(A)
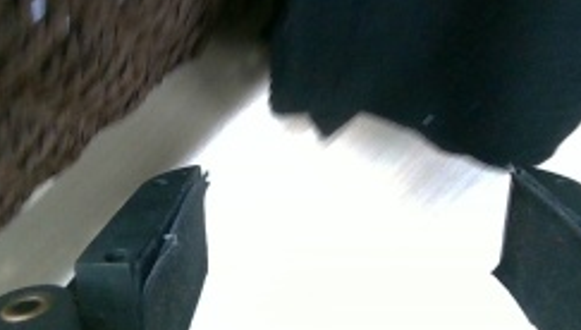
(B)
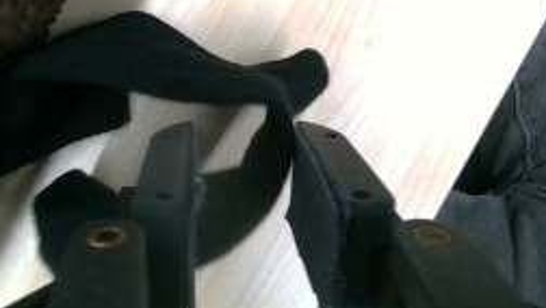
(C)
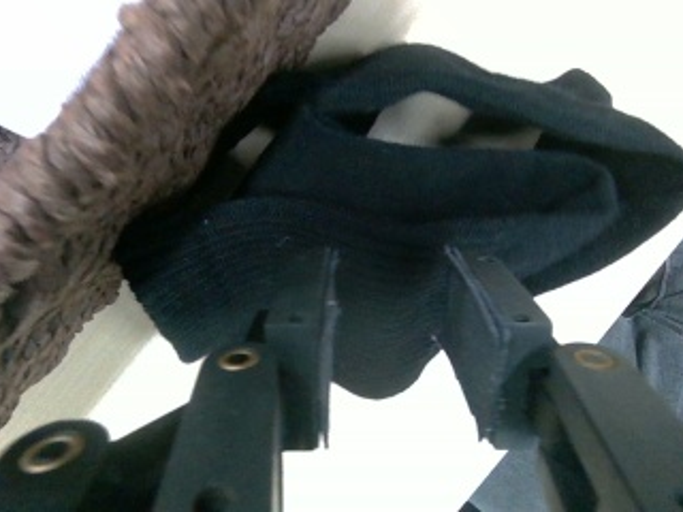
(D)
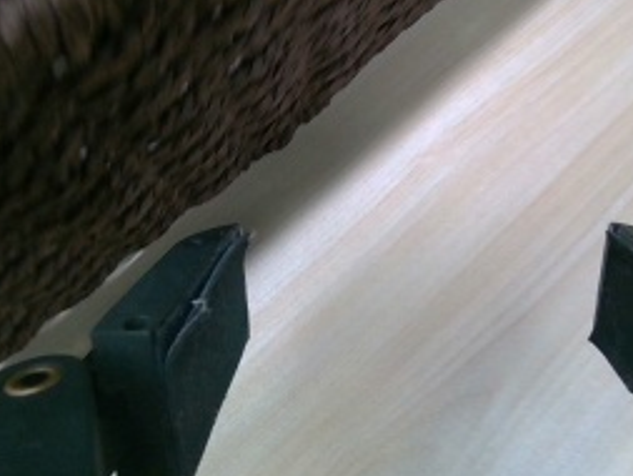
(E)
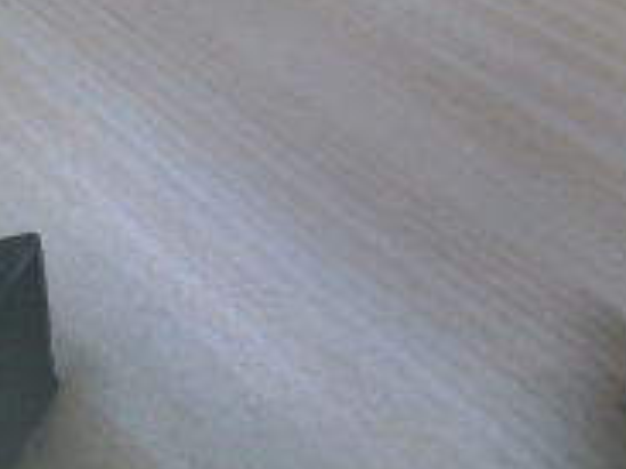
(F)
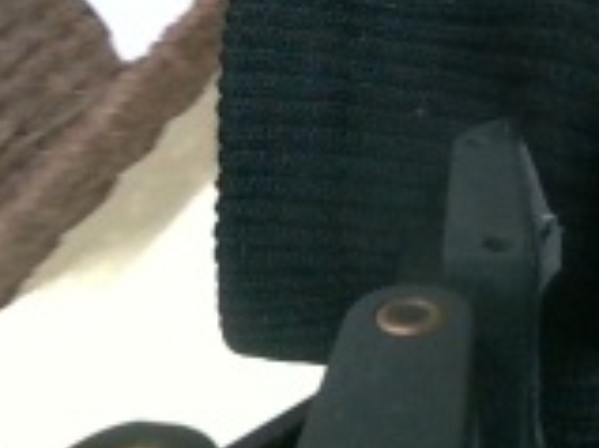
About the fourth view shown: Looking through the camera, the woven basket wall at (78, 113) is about 0.097 m away.
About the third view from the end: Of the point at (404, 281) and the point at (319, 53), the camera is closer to the point at (319, 53).
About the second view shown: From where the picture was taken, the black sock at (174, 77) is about 0.133 m away.
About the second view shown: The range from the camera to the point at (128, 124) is 0.184 m.
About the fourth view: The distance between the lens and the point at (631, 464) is 0.189 m.
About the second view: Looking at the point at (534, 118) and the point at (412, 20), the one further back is the point at (534, 118).
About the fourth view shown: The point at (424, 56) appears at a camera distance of 0.195 m.
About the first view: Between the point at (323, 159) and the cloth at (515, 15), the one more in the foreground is the cloth at (515, 15).
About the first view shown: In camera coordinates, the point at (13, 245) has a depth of 0.170 m.
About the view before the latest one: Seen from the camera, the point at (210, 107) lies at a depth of 0.152 m.
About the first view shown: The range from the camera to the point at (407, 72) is 0.128 m.
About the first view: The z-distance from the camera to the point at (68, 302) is 0.068 m.
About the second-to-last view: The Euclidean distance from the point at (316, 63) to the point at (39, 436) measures 0.090 m.
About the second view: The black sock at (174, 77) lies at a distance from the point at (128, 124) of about 0.060 m.
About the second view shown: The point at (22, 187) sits 0.174 m from the camera.
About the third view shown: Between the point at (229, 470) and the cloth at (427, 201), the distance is 0.098 m.
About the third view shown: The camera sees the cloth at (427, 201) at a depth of 0.133 m.
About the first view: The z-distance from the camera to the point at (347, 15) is 0.127 m.
